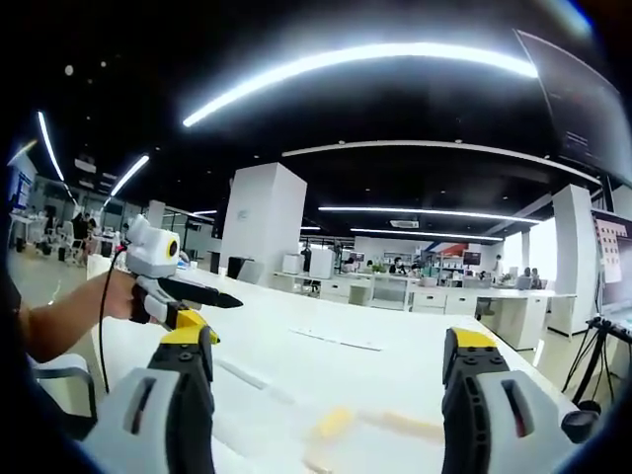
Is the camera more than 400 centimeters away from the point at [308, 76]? No
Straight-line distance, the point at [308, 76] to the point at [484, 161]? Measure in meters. The distance is about 2.76 meters.
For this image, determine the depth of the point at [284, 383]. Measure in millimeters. The depth is 314 millimeters.
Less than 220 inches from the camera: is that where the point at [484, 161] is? Yes
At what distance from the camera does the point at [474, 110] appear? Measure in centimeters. Around 158 centimeters.
